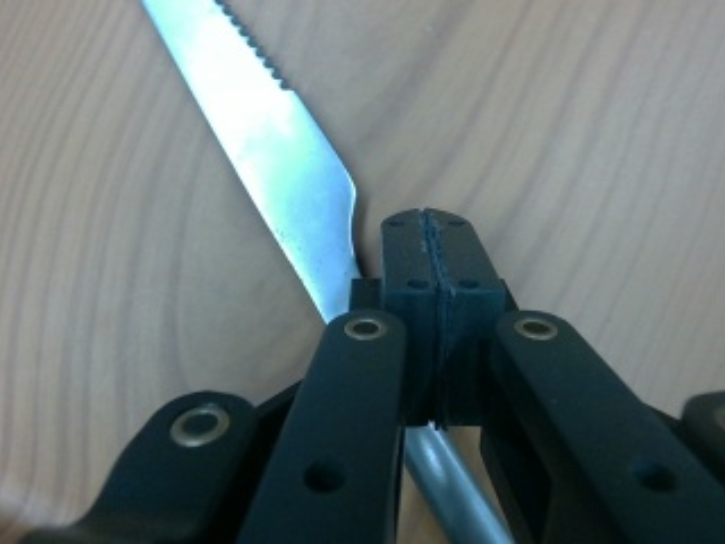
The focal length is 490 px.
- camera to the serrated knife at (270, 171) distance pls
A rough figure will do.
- 11 cm
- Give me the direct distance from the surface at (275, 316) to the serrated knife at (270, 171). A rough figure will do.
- 3 cm
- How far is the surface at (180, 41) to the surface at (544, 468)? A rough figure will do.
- 12 cm
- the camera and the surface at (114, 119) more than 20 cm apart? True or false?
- false
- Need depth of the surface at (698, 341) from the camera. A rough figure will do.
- 10 cm
